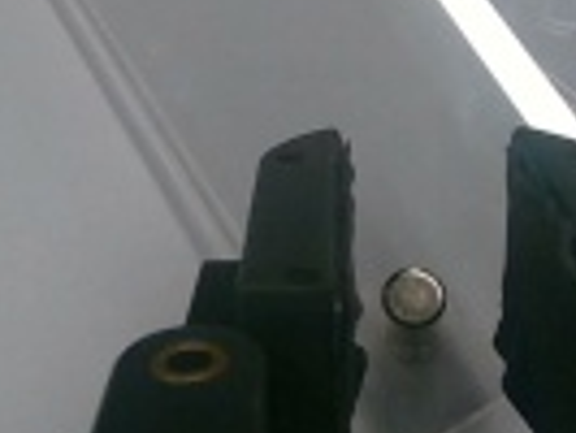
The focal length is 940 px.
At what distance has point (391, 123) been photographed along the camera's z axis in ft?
0.465

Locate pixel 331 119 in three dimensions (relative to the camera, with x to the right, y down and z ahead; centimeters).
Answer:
(0.7, -1.5, 14.3)

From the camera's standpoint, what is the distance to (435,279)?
129 millimetres

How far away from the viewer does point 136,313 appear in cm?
13.3

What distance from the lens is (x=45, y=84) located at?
0.150 meters

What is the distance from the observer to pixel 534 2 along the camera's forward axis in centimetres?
14.9

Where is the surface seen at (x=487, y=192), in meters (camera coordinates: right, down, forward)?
(0.029, -0.004, 0.135)

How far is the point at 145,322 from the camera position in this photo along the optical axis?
0.132 metres

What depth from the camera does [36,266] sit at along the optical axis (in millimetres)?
137

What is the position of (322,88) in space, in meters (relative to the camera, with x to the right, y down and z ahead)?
(0.006, -0.020, 0.146)

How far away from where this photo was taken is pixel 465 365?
12.5 cm

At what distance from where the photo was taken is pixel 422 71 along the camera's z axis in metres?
0.145

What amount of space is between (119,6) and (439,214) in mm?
64

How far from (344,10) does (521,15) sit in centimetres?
2.9
